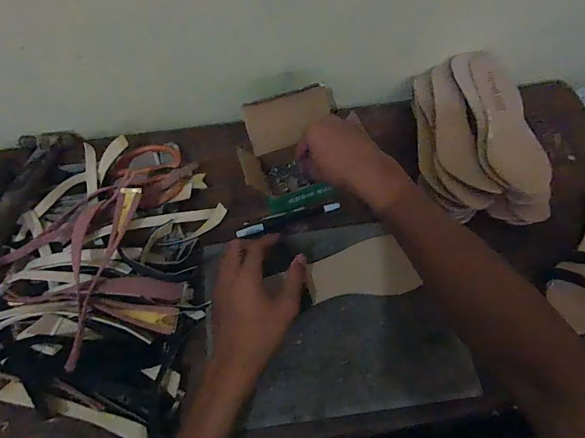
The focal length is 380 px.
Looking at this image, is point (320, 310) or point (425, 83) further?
point (425, 83)

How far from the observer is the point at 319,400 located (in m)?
0.407

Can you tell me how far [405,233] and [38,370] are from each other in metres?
0.415

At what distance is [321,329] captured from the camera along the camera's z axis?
448 mm

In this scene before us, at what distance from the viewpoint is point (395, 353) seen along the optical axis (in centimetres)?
42.9

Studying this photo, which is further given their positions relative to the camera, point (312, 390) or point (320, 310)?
point (320, 310)

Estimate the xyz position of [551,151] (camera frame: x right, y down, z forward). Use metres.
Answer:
(0.405, -0.105, 0.594)

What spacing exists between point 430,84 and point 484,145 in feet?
0.402

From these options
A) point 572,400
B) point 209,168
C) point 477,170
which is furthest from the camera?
point 209,168

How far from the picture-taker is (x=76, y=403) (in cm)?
40.5

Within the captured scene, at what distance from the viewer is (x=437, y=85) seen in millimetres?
553

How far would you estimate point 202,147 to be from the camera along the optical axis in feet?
1.867

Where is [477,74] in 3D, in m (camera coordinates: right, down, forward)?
(0.264, -0.207, 0.542)

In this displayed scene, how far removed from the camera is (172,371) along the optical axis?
0.411 metres

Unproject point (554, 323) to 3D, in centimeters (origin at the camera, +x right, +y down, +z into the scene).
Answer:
(20.5, 8.2, 29.7)

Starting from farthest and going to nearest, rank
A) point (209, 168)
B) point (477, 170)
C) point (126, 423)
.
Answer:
point (209, 168) → point (477, 170) → point (126, 423)

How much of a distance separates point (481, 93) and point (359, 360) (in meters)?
0.400

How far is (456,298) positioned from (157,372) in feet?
1.037

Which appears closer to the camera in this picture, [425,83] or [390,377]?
[390,377]

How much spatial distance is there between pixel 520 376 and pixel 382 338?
15.1cm

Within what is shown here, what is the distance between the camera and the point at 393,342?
434 millimetres

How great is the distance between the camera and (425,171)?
50.8 centimetres

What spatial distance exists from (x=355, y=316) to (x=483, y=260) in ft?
0.565
